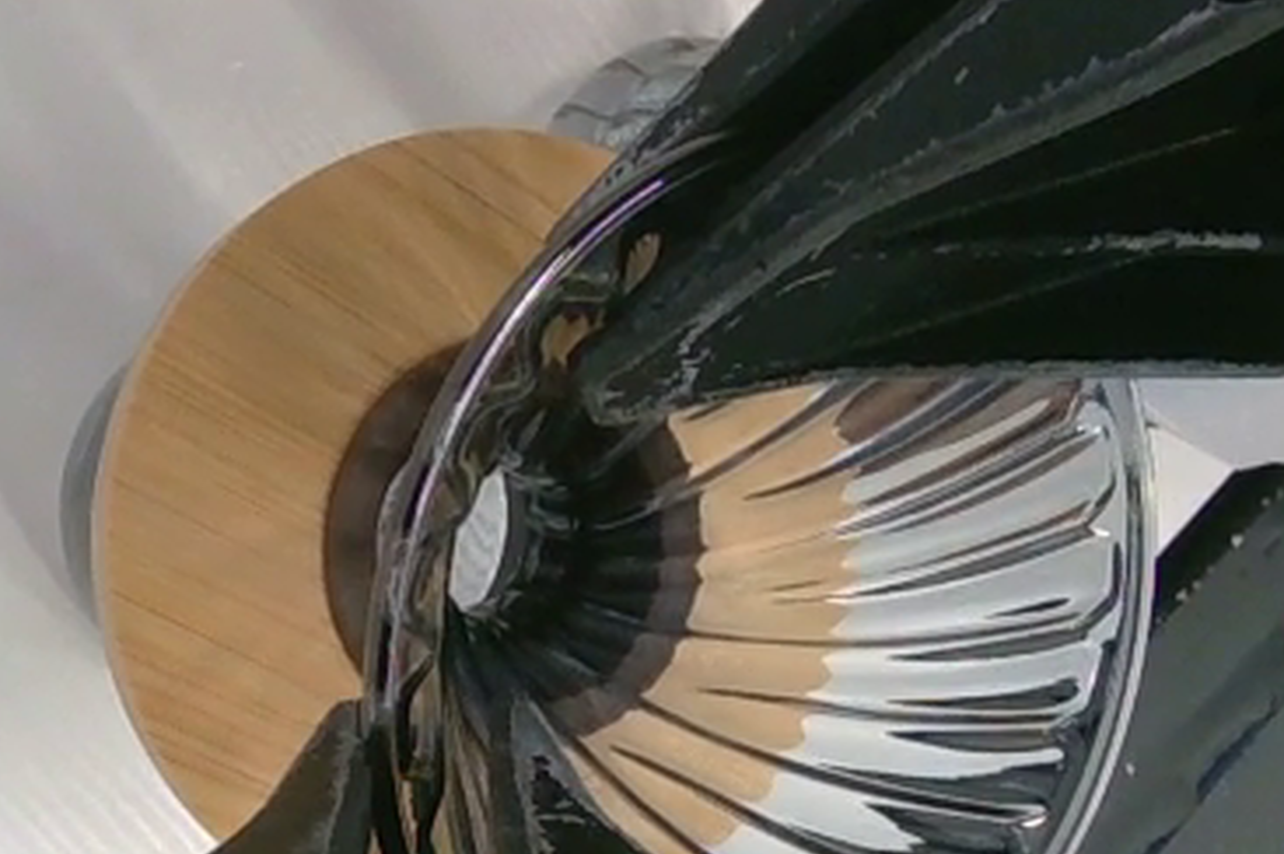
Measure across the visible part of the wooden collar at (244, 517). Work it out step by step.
Real span ≈ 9.3 cm
Edges: (141, 739), (425, 134)
Apparent span = √((425 - 141)² + (739 - 134)²) = 668 px
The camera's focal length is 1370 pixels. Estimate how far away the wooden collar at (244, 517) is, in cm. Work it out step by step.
Distance from the camera = focal length × real span / apparent span = 1370 × 9.3 / 668 = 19.1 cm
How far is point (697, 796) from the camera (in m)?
0.195
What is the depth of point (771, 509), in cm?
19.6
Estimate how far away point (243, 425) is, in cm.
18.4
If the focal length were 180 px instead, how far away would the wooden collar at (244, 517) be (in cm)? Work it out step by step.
Distance from the camera = focal length × real span / apparent span = 180 × 9.3 / 668 = 2.5 cm
